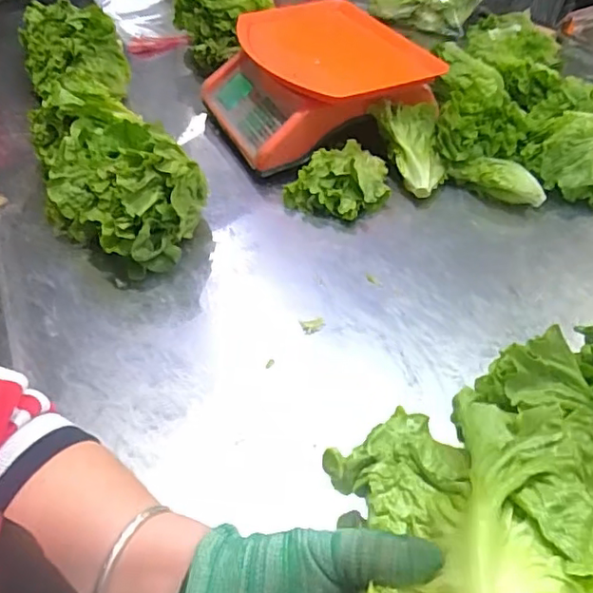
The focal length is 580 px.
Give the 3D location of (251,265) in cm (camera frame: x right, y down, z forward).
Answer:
(-5.4, -3.8, 68.8)

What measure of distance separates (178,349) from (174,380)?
38mm

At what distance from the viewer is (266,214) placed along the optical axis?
76.3 cm

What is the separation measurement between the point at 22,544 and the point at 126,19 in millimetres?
1205

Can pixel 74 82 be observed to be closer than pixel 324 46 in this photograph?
Yes

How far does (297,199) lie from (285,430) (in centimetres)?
33.1

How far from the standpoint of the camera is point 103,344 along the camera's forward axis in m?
0.59

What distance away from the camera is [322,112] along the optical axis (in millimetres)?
764

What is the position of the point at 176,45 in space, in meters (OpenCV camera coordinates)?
(-0.236, -0.494, 1.097)

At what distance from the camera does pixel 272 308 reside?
0.63m

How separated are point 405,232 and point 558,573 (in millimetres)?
506

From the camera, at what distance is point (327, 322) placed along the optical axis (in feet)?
2.03

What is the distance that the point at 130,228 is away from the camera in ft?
2.01

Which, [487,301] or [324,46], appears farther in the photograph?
[324,46]

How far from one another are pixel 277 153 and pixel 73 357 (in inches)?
15.22

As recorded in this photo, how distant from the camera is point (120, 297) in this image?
639 millimetres

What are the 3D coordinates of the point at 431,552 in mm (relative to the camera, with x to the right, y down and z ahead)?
(56, 106, 253)

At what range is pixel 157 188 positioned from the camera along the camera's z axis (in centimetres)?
63.1

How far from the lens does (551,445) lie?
30.3cm

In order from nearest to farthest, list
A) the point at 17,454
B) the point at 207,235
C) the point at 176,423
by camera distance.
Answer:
the point at 17,454
the point at 176,423
the point at 207,235

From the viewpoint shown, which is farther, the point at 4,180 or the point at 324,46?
the point at 324,46

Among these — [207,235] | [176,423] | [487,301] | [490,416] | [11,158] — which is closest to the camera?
[490,416]

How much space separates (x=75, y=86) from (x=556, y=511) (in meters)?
0.73
